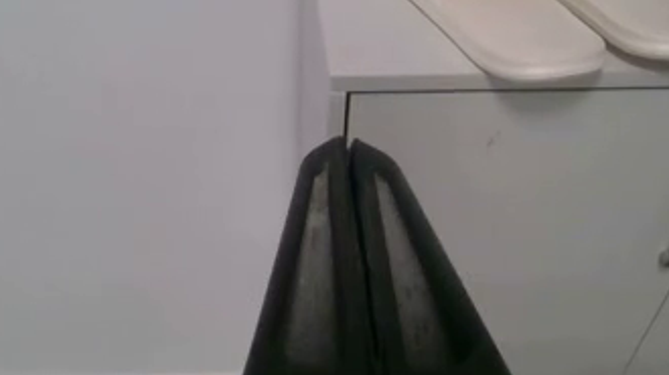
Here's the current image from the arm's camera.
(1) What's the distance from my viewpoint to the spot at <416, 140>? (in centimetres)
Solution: Somewhere near 33.1 cm.
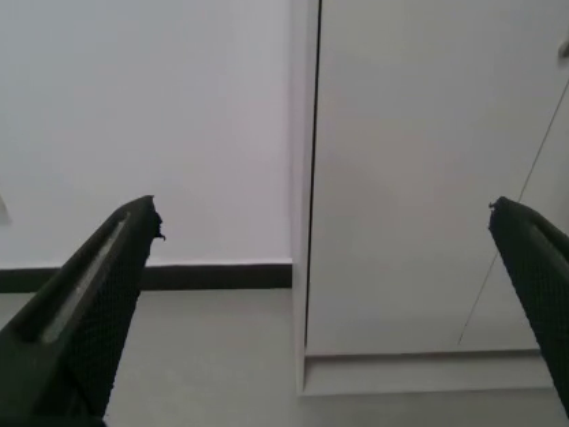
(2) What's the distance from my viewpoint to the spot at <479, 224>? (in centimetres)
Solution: Somewhere near 47.3 cm.
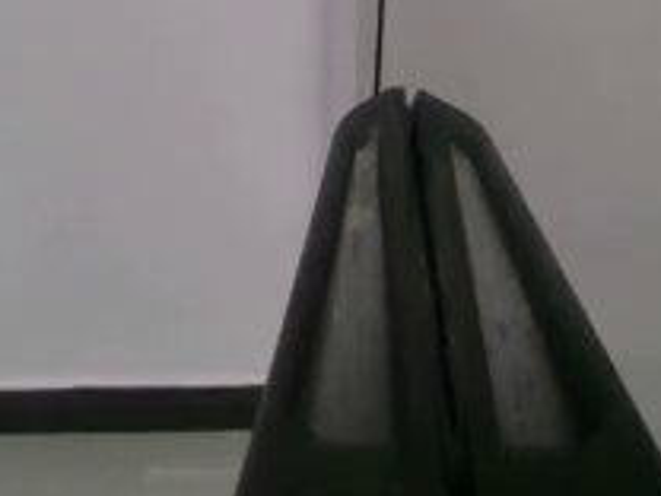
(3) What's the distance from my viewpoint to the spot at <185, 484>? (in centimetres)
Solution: Somewhere near 93.2 cm.
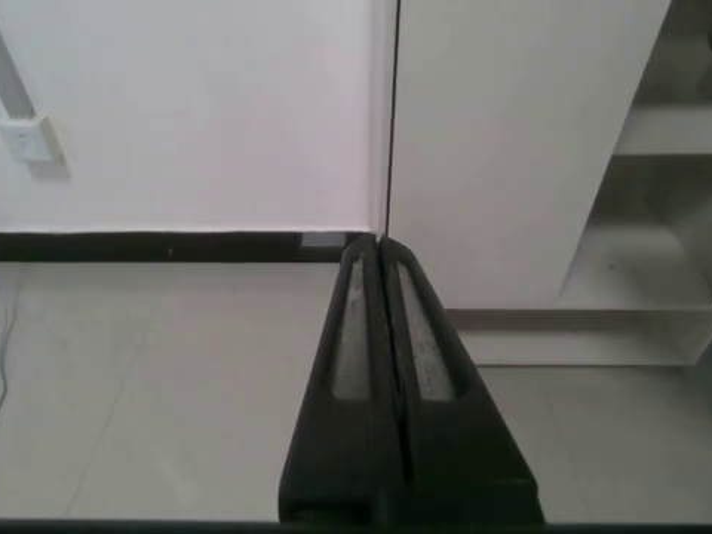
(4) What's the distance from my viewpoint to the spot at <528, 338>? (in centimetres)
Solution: Somewhere near 71.2 cm.
